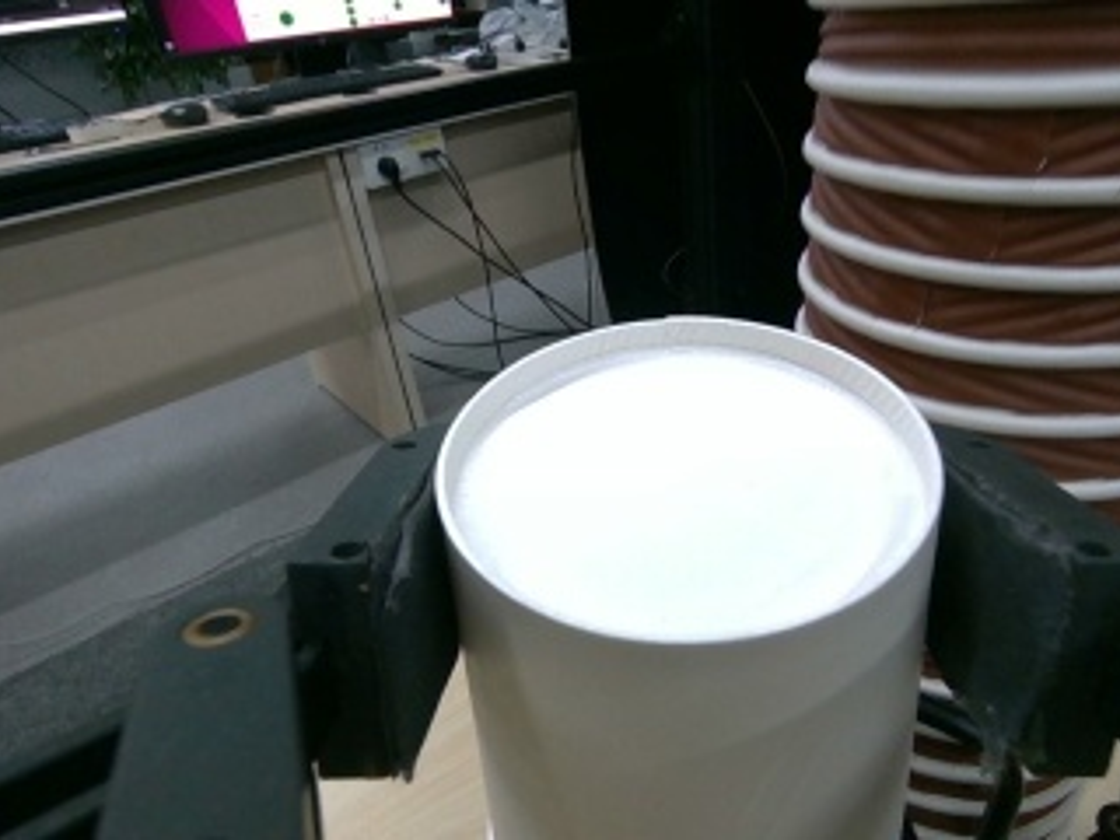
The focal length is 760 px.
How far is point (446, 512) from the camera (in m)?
0.081
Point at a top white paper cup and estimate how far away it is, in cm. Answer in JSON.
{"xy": [687, 579], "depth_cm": 7.6}
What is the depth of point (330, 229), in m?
1.402
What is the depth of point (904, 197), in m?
0.130
